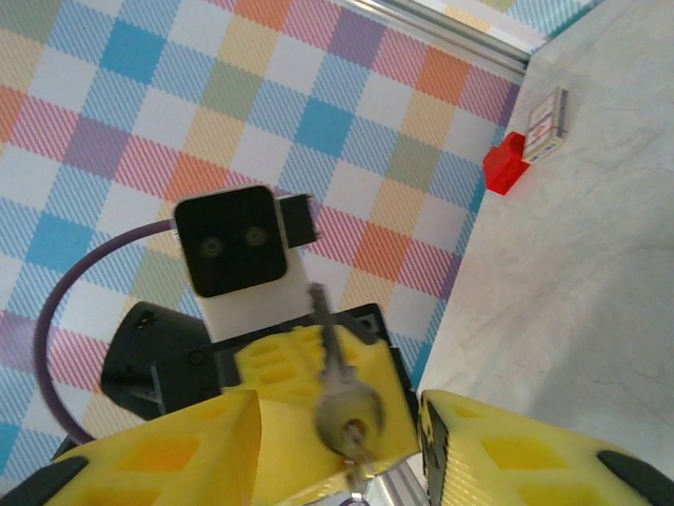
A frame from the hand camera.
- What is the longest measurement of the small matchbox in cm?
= 8.9
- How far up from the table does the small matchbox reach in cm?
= 2.0
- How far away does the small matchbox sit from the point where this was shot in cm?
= 53.6
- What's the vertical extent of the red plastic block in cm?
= 3.3
